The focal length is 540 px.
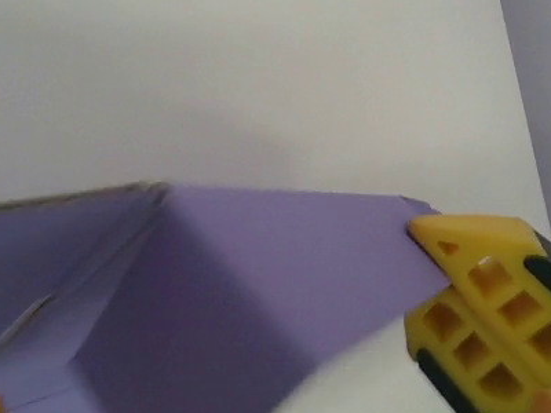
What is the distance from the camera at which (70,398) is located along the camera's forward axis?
208 mm

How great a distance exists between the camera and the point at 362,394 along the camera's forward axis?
346 millimetres

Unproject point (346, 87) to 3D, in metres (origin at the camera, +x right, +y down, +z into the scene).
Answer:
(0.051, -0.086, 0.399)

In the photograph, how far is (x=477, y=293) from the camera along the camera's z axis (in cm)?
14.6

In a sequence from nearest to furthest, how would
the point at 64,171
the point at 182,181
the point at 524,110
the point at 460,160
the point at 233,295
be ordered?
the point at 233,295, the point at 64,171, the point at 182,181, the point at 460,160, the point at 524,110

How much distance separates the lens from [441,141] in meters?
0.495

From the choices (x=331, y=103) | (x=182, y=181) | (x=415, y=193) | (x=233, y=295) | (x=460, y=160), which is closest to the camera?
(x=233, y=295)

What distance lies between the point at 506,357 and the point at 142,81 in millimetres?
204

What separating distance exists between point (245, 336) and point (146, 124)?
202 millimetres

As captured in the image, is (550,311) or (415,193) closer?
(550,311)

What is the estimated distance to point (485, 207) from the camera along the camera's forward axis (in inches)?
21.42

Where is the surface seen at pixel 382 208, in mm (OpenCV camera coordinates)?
(32, 1, 166)

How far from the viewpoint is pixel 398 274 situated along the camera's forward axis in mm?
130

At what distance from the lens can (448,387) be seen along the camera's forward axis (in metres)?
0.151

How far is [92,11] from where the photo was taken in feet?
0.826

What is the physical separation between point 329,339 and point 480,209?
0.488 meters

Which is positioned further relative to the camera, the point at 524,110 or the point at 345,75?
the point at 524,110

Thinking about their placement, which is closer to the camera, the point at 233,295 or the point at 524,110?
the point at 233,295

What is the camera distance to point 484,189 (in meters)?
0.548

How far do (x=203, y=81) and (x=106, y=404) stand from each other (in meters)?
0.225

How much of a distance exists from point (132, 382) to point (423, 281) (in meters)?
0.075

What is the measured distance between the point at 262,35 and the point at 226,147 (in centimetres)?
8.5

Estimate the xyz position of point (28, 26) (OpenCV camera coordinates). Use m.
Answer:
(-0.106, -0.077, 0.227)
